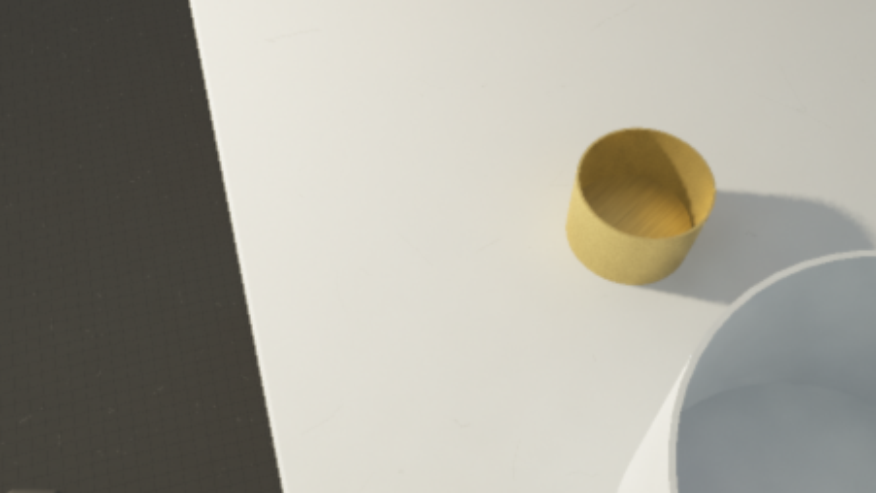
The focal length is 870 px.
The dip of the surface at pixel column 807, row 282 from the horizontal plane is 89°.
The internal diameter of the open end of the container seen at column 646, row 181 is 65mm.
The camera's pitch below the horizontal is 58°.
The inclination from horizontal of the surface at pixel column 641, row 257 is 88°.
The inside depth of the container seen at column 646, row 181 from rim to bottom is 36mm.
